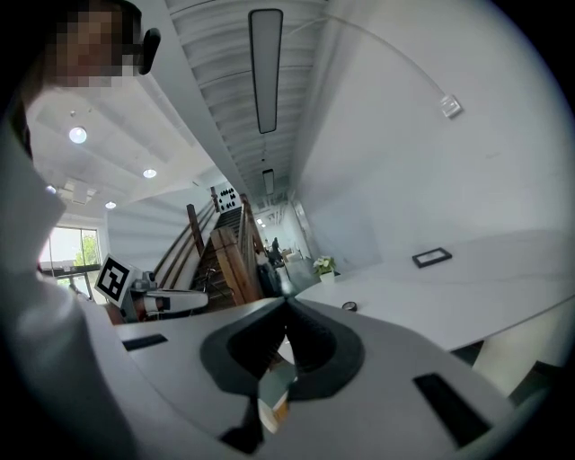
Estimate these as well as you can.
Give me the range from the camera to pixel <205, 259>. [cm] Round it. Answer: I'd estimate 263 cm.
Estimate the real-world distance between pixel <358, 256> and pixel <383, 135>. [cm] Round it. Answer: Around 135 cm, point to point.
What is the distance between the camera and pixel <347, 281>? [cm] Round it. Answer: I'd say 61 cm.
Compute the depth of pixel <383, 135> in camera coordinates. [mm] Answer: Roughly 700 mm from the viewpoint.
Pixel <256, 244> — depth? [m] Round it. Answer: Close to 2.88 m.
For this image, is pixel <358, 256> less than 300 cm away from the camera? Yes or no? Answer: yes
